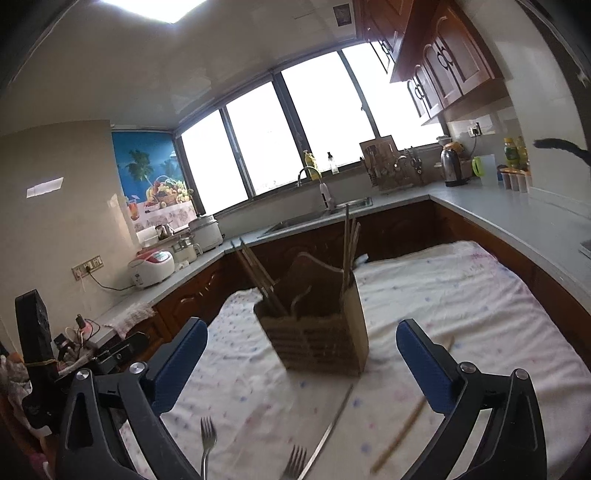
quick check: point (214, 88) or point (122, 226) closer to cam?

Point (122, 226).

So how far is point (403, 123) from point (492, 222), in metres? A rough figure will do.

Approximately 1.6 m.

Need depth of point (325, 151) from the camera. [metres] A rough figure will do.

Approximately 1.9 m.

